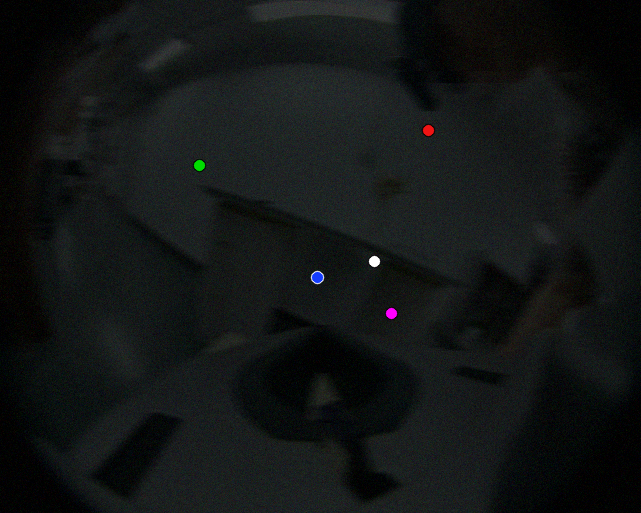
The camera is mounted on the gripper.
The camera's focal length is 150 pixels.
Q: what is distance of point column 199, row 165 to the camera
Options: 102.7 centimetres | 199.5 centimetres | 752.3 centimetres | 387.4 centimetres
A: 102.7 centimetres
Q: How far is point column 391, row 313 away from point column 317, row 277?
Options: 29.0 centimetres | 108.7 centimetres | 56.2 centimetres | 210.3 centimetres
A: 56.2 centimetres
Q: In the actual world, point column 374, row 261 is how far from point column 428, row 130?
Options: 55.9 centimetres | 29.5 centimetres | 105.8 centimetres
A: 105.8 centimetres
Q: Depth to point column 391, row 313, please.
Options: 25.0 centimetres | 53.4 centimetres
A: 53.4 centimetres
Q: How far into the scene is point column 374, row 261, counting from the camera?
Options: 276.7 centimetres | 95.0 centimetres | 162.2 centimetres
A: 95.0 centimetres
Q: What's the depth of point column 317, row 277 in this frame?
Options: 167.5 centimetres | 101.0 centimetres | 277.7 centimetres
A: 101.0 centimetres
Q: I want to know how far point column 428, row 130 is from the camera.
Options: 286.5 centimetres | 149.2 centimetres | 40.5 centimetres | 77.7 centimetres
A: 77.7 centimetres
